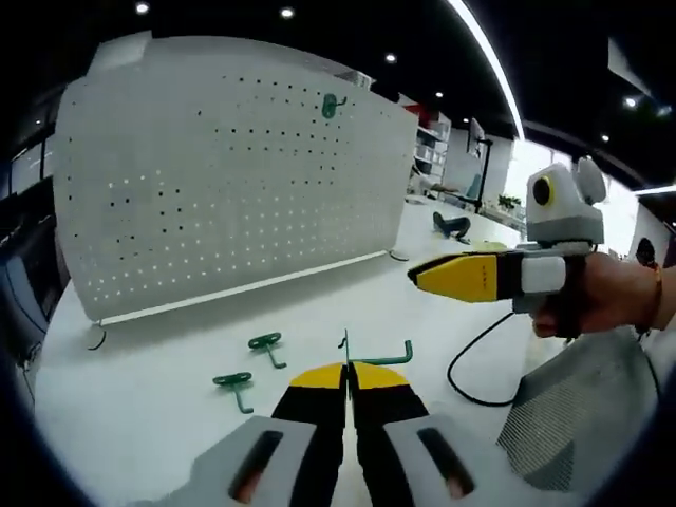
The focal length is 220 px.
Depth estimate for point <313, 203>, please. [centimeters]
38.0 centimeters.
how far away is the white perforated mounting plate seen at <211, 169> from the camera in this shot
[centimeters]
24.6 centimeters.
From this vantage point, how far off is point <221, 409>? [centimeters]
16.5 centimeters.
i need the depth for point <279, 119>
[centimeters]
27.3 centimeters.
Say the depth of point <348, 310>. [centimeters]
35.5 centimeters.
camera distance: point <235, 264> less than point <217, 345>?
Nope.
